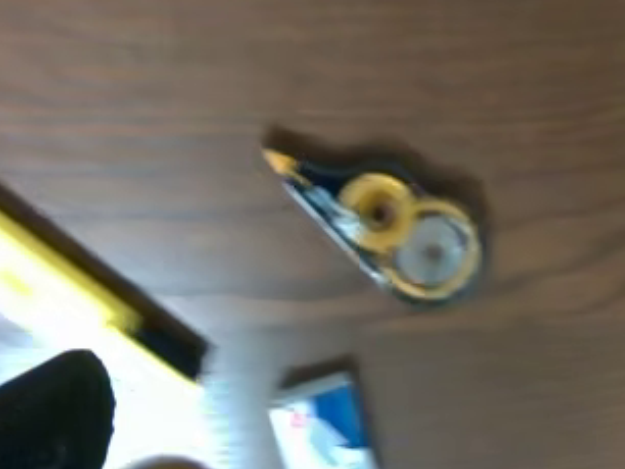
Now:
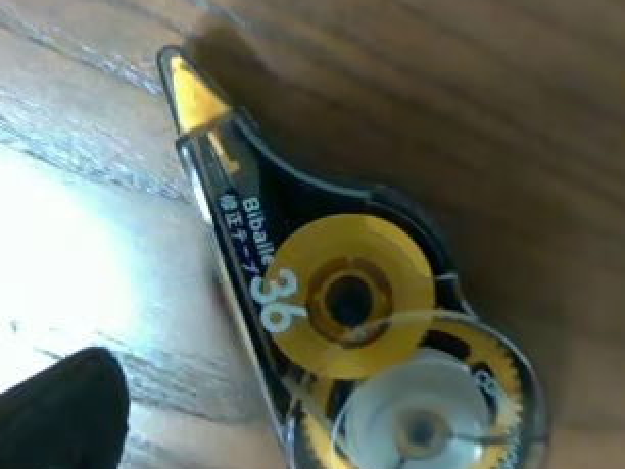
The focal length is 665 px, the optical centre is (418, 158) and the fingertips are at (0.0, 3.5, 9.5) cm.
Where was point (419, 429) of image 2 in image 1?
[433, 253]
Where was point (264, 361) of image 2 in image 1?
[356, 251]
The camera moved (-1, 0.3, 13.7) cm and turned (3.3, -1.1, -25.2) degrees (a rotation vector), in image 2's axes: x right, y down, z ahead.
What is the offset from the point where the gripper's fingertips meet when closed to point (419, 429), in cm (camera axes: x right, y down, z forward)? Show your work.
In image 1: (433, 253)
Lens distortion: small
With the camera's turn undone = (433, 253) rotated by (-3.3, 1.1, 25.2) degrees = (395, 291)
Disparity in y = 291 − 429 = -138 px
Pixels from centre = 291 − 158 = 133 px
Depth = (focal length × move down − pixels from centre × move ahead) ÷ disparity = (665 × 0.3 − 133 × 13.7) ÷ (-138) = (199.5 − 1822.1) ÷ (-138) = -1622.6 ÷ (-138) = 11.8 cm
Right of the camera = (x − centre x) × depth ÷ focal length = (419 − 418) × 11.8 ÷ 665 = 0.0 cm
Down from the camera = (y − centre y) × depth ÷ focal length = (429 − 158) × 11.8 ÷ 665 = 4.8 cm
Offset = (right, down, depth) − fingertips = (0.0, 4.8, 11.8) − (0.0, 3.5, 9.5) = (0.0, 1.3, 2.3) cm
Would closing now pinch that exact spot? no
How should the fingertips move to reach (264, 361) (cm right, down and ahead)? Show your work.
In image 1: (356, 251)
Lens distortion: small
With the camera's turn undone = (356, 251) rotated by (-3.3, 1.1, 25.2) degrees = (326, 256)
Disparity in y = 256 − 361 = -105 px
Pixels from centre = 256 − 158 = 98 px
Depth = (focal length × move down − pixels from centre × move ahead) ÷ disparity = (665 × 0.3 − 98 × 13.7) ÷ (-105) = (199.5 − 1342.6) ÷ (-105) = -1143.1 ÷ (-105) = 10.9 cm
Right of the camera = (x − centre x) × depth ÷ focal length = (264 − 418) × 10.9 ÷ 665 = -2.5 cm
Down from the camera = (y − centre y) × depth ÷ focal length = (361 − 158) × 10.9 ÷ 665 = 3.3 cm
Offset = (right, down, depth) − fingertips = (-2.5, 3.3, 10.9) − (0.0, 3.5, 9.5) = (-2.5, -0.2, 1.4) cm
Would closing now pinch that exact spot? maybe
